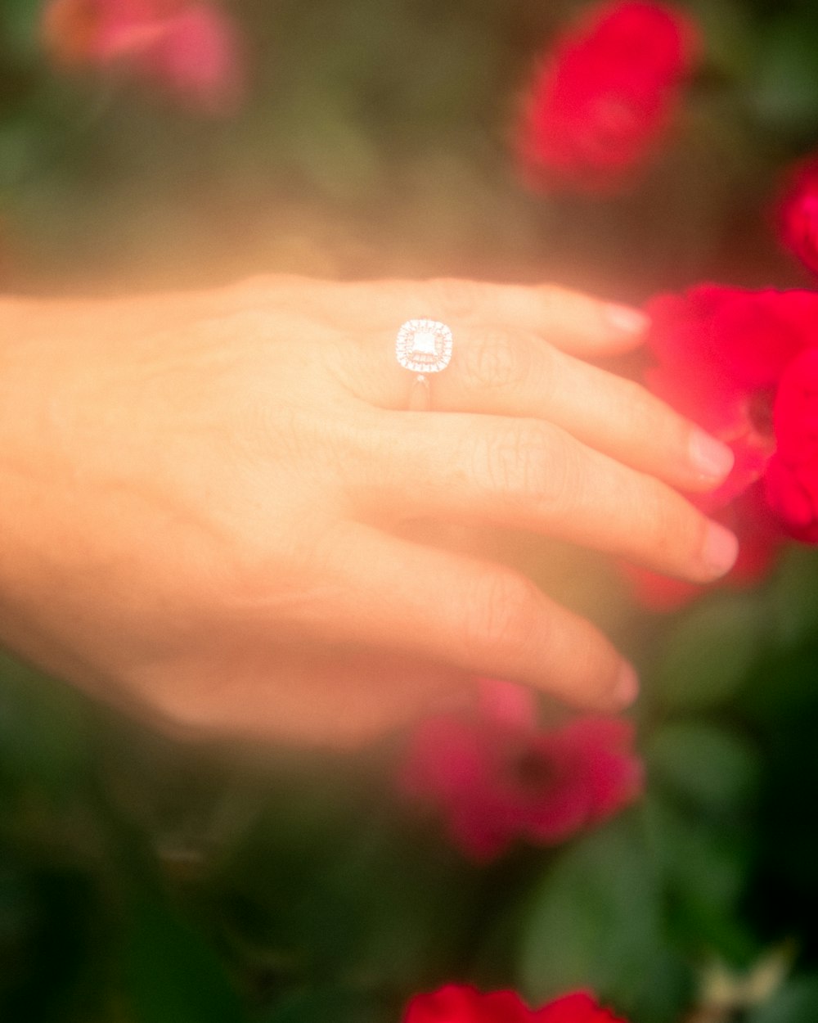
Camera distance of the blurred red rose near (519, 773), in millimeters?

Its depth is about 327mm.

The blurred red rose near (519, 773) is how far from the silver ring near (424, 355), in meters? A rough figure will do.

0.10m

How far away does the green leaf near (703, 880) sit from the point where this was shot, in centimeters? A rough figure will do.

The camera is 29cm from the green leaf near (703, 880).

